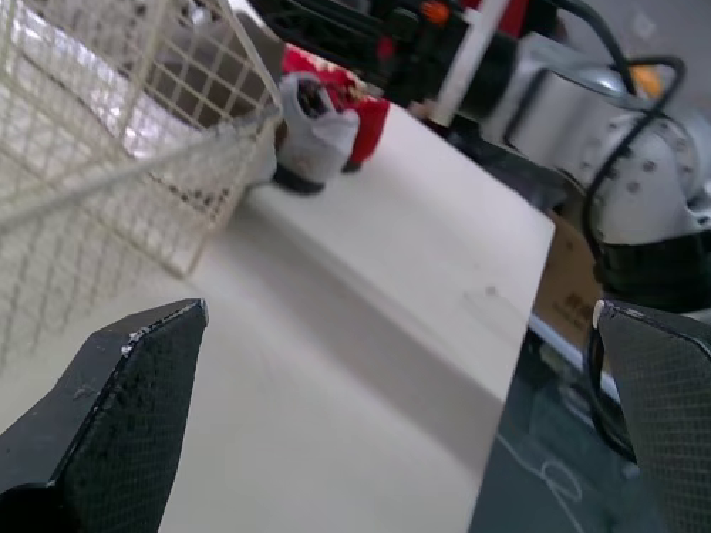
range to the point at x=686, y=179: 28.0cm.
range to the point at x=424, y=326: 36.9cm.
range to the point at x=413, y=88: 29.7cm.
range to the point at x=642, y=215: 29.3cm.
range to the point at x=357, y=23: 28.0cm.
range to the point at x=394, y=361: 32.6cm.
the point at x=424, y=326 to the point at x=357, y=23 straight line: 18.8cm.
